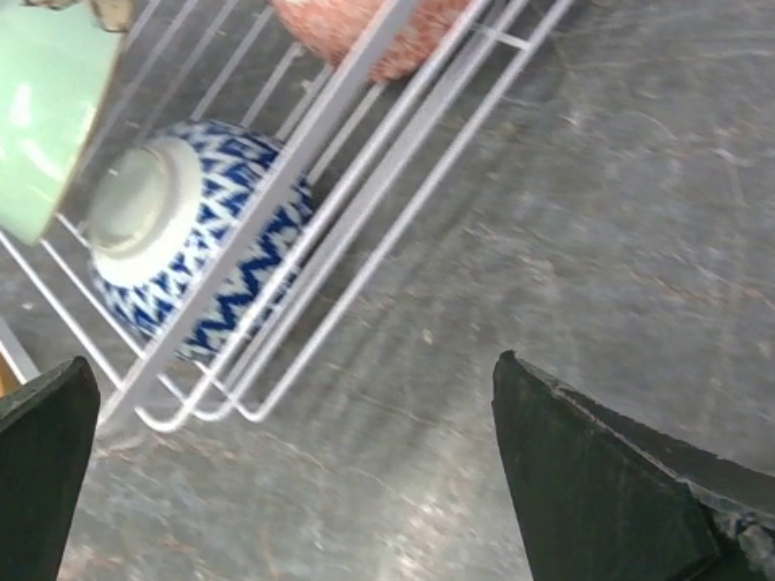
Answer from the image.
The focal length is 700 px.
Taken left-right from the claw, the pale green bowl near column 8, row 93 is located 10.6 centimeters left.
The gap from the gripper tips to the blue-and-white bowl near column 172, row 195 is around 15.8 centimeters.
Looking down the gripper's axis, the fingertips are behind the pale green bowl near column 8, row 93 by 13.8 centimeters.
